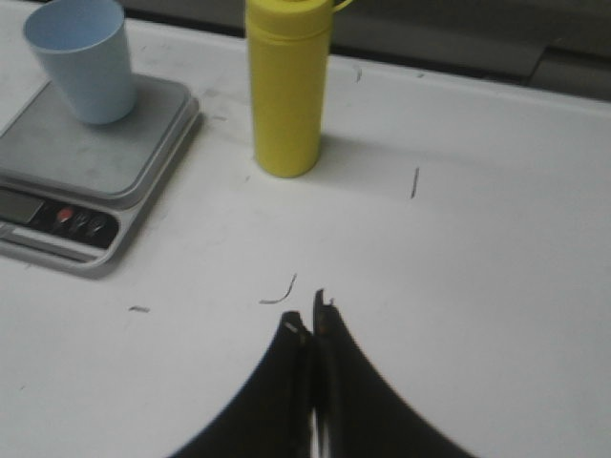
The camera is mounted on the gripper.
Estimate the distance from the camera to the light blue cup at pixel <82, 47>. It's about 16.1 in away.
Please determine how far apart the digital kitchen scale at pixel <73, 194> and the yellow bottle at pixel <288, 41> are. Just about 8.4 in.
